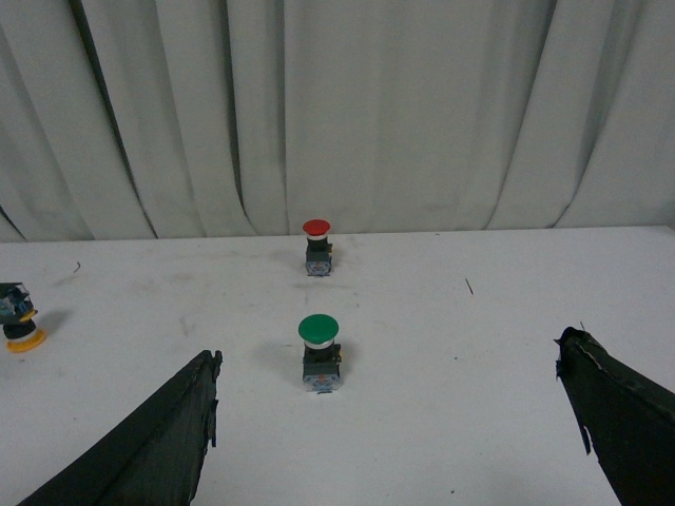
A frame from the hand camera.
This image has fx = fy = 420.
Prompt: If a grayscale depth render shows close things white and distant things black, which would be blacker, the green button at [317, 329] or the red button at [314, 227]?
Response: the red button

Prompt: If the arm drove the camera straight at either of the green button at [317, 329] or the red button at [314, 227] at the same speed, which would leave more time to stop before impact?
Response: the red button

